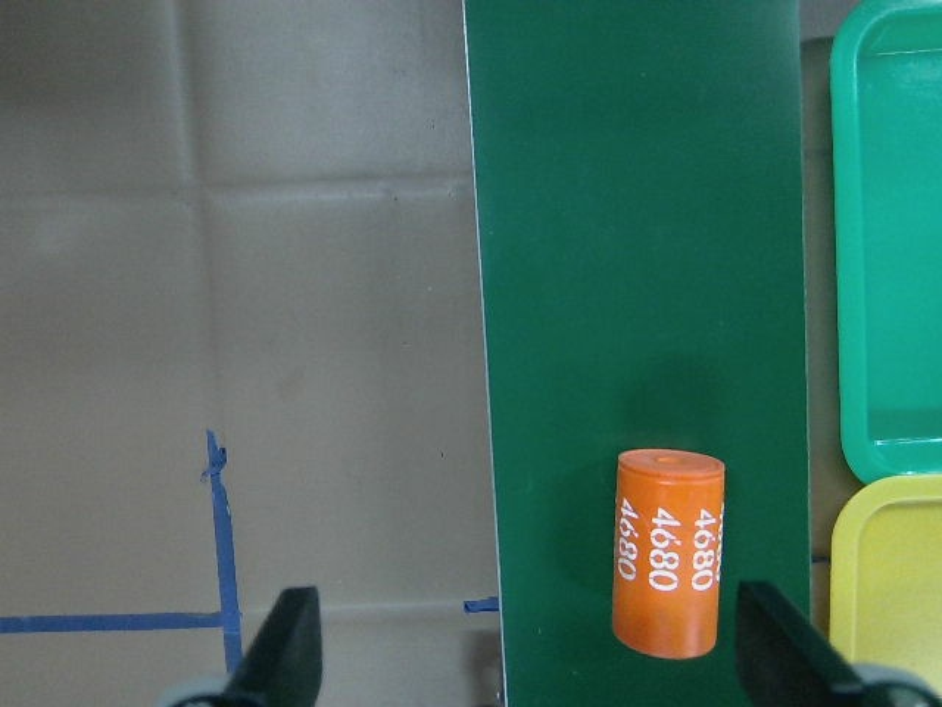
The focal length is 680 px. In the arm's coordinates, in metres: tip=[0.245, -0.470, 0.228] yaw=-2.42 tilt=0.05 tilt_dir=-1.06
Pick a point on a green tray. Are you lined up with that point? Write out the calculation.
Green tray: pixel (888, 44)
Spot straight below the gripper: (498, 464)
Error right in the image ≈ 0.215 m
Error up in the image ≈ 0.211 m
Image right, in the arm's axes = (cos(yaw), sin(yaw)) = (cos(-2.42), sin(-2.42)) = (-0.751, -0.661)
Image up, in the arm's axes = (-sin(yaw), cos(yaw)) = (0.661, -0.751)
Move = error right * image right + error up * image up = 0.215 * (-0.751, -0.661) + 0.211 * (0.661, -0.751) = (-0.022, -0.301) m
Goal = tip + move = (0.245, -0.470) + (-0.022, -0.301) = (0.223, -0.771) m
Length of the move = sqrt((-0.022)^2 + (-0.301)^2) = 0.302 m
Lined up (within 0.02 m)? 0.302 >= 0.02, so no
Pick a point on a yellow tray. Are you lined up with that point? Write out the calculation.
Yellow tray: pixel (888, 530)
Spot straight below the gripper: (498, 464)
Error right in the image ≈ 0.228 m
Error up in the image ≈ -0.059 m
Image right, in the arm's axes = (cos(yaw), sin(yaw)) = (cos(-2.42), sin(-2.42)) = (-0.751, -0.661)
Image up, in the arm's axes = (-sin(yaw), cos(yaw)) = (0.661, -0.751)
Move = error right * image right + error up * image up = 0.228 * (-0.751, -0.661) + (-0.059) * (0.661, -0.751) = (-0.210, -0.106) m
Goal = tip + move = (0.245, -0.470) + (-0.210, -0.106) = (0.035, -0.576) m
Length of the move = sqrt((-0.210)^2 + (-0.106)^2) = 0.235 m
Lined up (within 0.02 m)? 0.235 >= 0.02, so no
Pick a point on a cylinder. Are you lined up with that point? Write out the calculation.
Cylinder: pixel (668, 497)
Spot straight below the gripper: (498, 464)
Error right in the image ≈ 0.066 m
Error up in the image ≈ -0.005 m
Image right, in the arm's axes = (cos(yaw), sin(yaw)) = (cos(-2.42), sin(-2.42)) = (-0.751, -0.661)
Image up, in the arm's axes = (-sin(yaw), cos(yaw)) = (0.661, -0.751)
Move = error right * image right + error up * image up = 0.066 * (-0.751, -0.661) + (-0.005) * (0.661, -0.751) = (-0.053, -0.040) m
Goal = tip + move = (0.245, -0.470) + (-0.053, -0.040) = (0.192, -0.510) m
Length of the move = sqrt((-0.053)^2 + (-0.040)^2) = 0.066 m
Lined up (within 0.02 m)? 0.066 >= 0.02, so no
